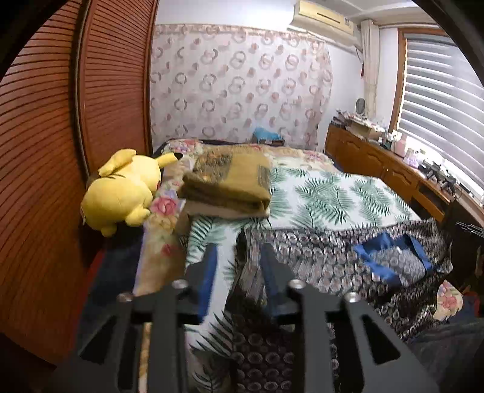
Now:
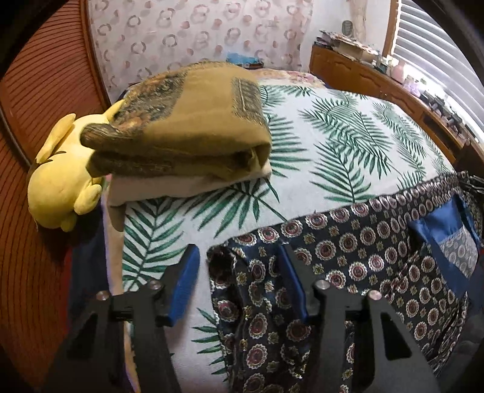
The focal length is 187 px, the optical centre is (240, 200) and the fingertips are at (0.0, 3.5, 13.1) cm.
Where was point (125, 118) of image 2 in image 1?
[200, 173]
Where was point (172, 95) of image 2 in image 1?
[225, 167]
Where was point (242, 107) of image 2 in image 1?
[259, 181]
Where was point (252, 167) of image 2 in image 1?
[260, 209]
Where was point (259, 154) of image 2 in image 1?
[264, 204]
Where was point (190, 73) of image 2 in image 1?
[234, 156]
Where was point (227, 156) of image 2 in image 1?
[250, 203]
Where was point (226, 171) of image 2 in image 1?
[248, 209]
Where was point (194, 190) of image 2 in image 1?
[232, 216]
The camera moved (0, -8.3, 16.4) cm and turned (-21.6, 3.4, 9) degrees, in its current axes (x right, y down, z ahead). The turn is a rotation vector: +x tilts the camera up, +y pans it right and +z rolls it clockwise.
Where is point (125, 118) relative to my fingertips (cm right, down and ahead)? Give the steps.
Same point in image 1: (200, 173)
Lens distortion: too large to triangulate
Depth ≈ 14.7 cm
Right of the camera ≈ -11.5 cm
Down from the camera ≈ -8.3 cm
From the fingertips = (right, down, depth) − fingertips = (-11.5, -8.3, 14.7) − (0.0, 3.5, 13.1) = (-11.5, -11.8, 1.6) cm
Between the fingers? no
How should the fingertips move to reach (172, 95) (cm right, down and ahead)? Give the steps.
Same point in image 1: (225, 167)
Lens distortion: too large to triangulate
Depth ≈ 16.3 cm
Right of the camera ≈ -7.1 cm
Down from the camera ≈ -11.0 cm
From the fingertips = (right, down, depth) − fingertips = (-7.1, -11.0, 16.3) − (0.0, 3.5, 13.1) = (-7.1, -14.5, 3.2) cm
Between the fingers? no
